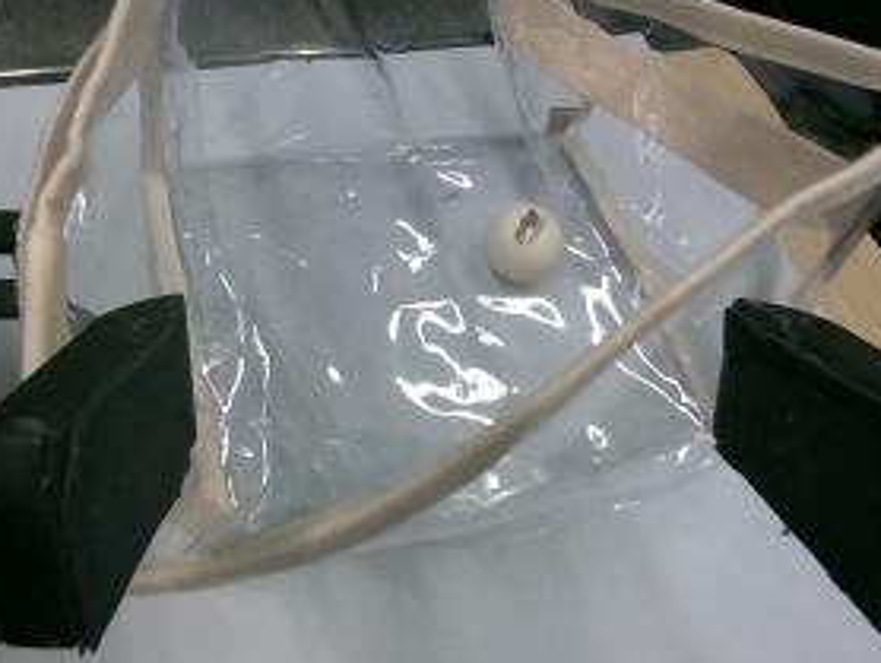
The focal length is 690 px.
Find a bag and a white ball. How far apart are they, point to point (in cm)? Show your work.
Bag: pixel (359, 87), depth: about 40.9 cm
White ball: pixel (527, 242), depth: about 37.3 cm
Offset across the image: about 13.3 cm
Depth offset = 40.9 - 37.3 = 3.6 cm
Straight-line distance = sqrt(offset across the image^2 + depth offset^2) = sqrt(13.3^2 + 3.6^2) = 13.8 cm
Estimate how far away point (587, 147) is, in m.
0.417
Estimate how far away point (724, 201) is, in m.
0.418
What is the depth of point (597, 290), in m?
0.370
